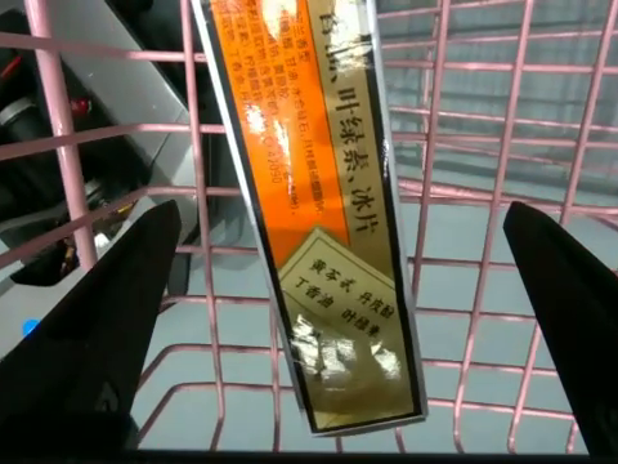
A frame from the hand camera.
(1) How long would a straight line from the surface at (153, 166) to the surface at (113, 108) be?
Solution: approx. 9 cm
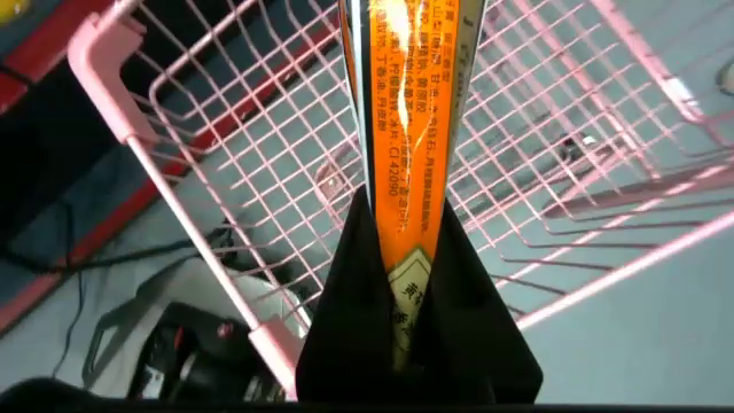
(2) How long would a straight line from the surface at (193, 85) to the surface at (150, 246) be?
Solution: approx. 48 cm
